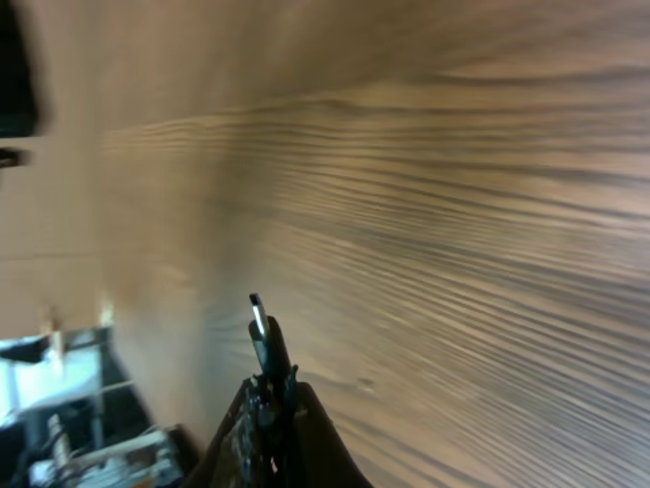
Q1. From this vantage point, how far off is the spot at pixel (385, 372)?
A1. 23.1 centimetres

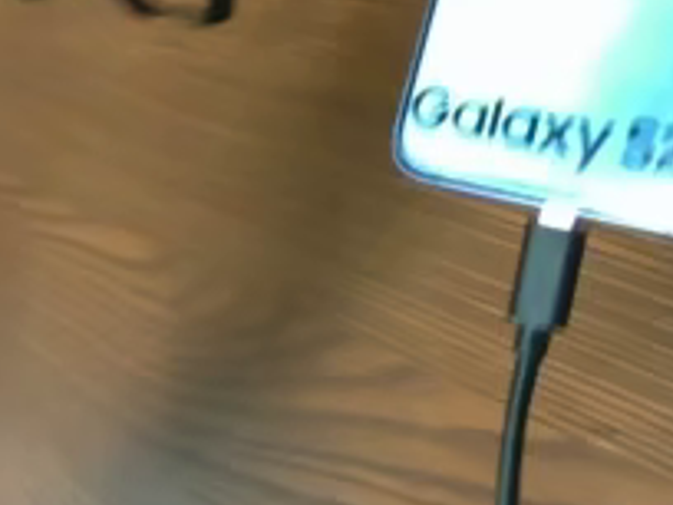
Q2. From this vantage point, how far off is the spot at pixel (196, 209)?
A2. 52.0 centimetres

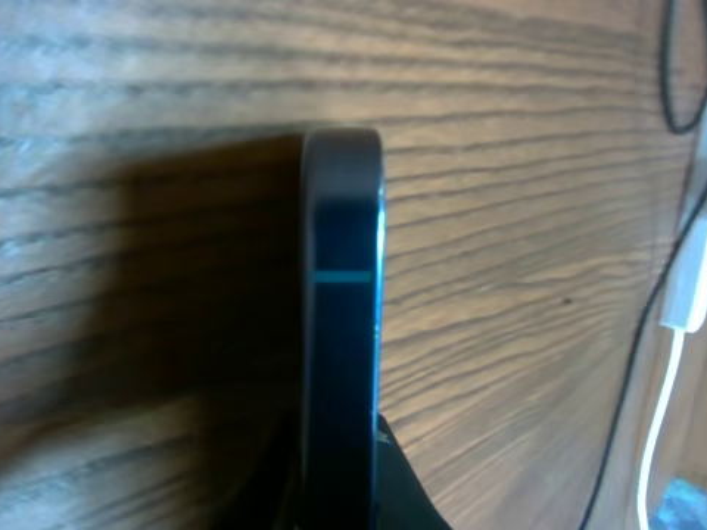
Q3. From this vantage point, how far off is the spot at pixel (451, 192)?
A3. 15.9 centimetres

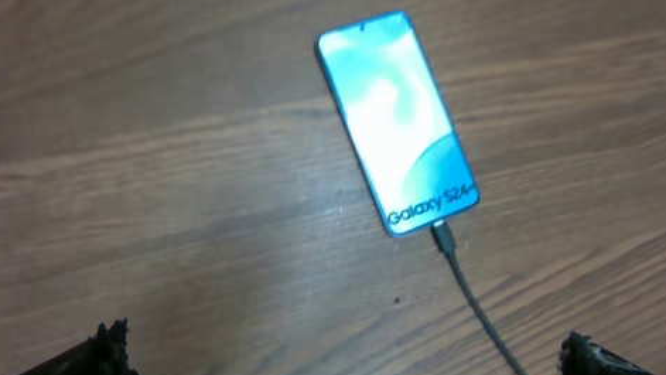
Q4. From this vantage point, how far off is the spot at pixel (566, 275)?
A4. 34.9 centimetres

